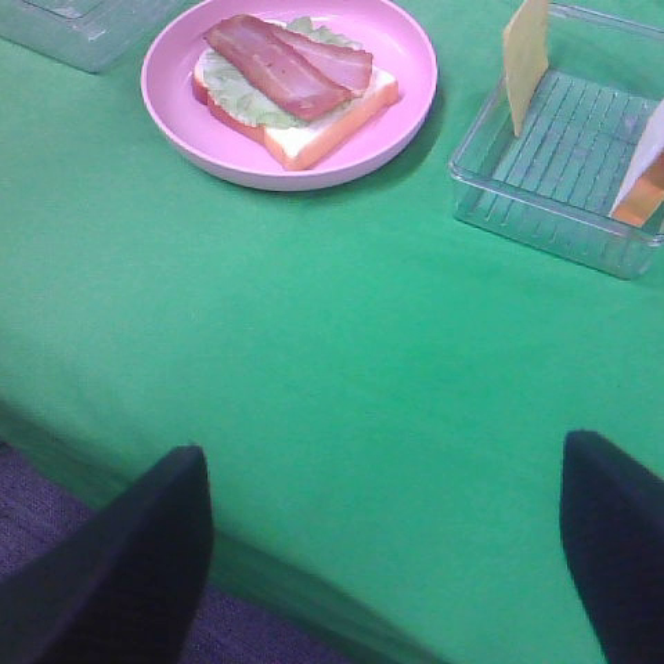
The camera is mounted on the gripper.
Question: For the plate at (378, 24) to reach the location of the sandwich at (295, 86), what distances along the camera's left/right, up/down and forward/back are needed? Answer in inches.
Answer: Left: 2.2 inches, down: 2.7 inches, back: 2.5 inches.

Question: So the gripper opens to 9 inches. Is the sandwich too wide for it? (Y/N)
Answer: N.

